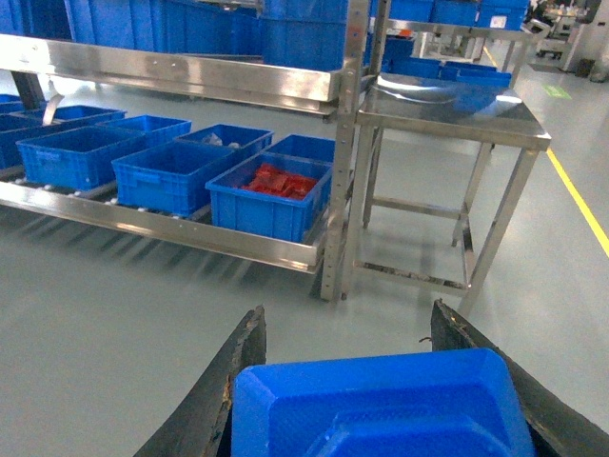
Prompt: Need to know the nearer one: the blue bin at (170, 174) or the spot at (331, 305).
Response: The blue bin at (170, 174) sits closer.

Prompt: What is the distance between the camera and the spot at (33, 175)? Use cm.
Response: Depth: 156.6 centimeters.

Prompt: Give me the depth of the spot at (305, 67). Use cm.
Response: Roughly 141.7 centimeters from the viewpoint.

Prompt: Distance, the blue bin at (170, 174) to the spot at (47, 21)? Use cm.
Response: 58.3 centimeters or so.

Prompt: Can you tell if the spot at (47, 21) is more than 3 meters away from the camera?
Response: No

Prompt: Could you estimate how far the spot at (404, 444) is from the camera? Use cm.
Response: It's about 5.7 centimeters away.

